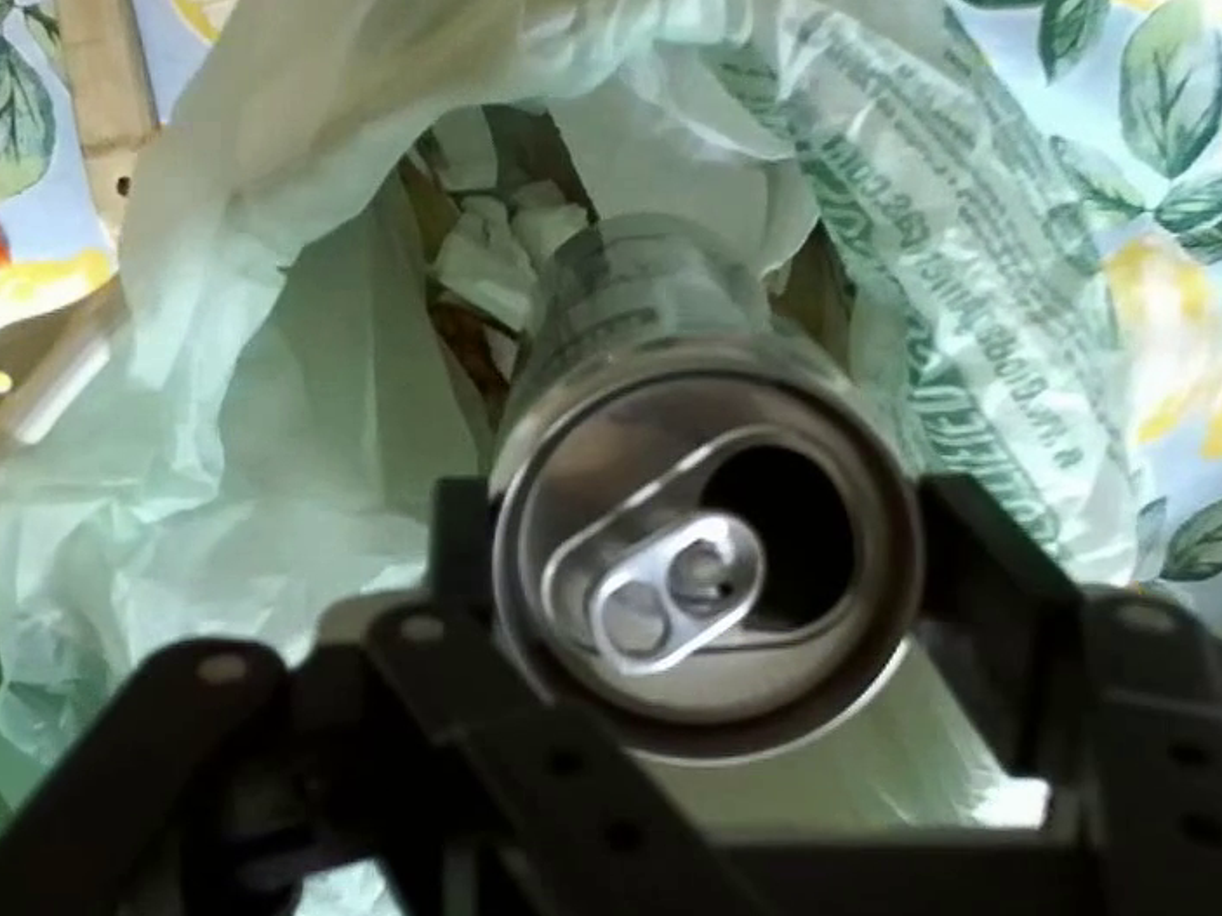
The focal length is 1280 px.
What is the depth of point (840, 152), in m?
0.216
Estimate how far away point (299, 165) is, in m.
0.202
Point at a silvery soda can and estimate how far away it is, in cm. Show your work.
Position in the image: (706, 536)
Edge pixels: (501, 451), (922, 543)
Span in pixels = sqrt((922 - 501)^2 + (543 - 451)^2) = 431 px
Actual span ≈ 5.3 cm
Distance = focal length * actual span / span in pixels = 1280 * 5.3 / 431 = 15.7 cm
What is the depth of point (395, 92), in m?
0.201
